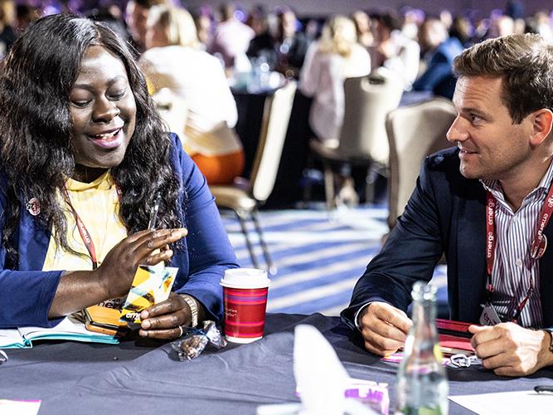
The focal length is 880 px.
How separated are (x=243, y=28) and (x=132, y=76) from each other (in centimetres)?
871

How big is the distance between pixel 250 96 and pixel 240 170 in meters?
1.69

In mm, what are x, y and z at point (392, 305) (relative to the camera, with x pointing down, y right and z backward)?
(194, 229, -1745)

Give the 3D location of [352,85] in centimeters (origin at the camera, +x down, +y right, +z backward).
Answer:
(-81, 51, -593)

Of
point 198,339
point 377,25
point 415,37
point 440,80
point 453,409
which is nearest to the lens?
point 453,409

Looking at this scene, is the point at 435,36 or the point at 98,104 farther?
the point at 435,36

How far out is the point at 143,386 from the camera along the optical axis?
133cm

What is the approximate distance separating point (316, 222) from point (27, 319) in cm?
494

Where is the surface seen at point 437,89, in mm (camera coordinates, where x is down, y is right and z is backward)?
(-996, 1356, -7443)

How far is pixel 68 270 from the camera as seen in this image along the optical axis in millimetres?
1651

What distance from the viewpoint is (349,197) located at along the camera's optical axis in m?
6.92

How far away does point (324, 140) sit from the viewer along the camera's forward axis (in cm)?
651

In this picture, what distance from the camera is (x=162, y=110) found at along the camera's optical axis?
399 centimetres

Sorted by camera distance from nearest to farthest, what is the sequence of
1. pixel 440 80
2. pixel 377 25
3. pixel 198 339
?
1. pixel 198 339
2. pixel 440 80
3. pixel 377 25

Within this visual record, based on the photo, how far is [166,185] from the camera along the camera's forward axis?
6.10ft

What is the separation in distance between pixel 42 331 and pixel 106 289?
15cm

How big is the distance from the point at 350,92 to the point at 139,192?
425 centimetres

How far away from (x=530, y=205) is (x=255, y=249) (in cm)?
375

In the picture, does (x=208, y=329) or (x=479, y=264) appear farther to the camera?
(x=479, y=264)

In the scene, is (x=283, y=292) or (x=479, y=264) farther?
(x=283, y=292)

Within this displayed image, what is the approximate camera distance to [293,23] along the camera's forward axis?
13.9 meters

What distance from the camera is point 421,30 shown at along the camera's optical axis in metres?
9.79

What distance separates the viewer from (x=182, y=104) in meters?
4.08
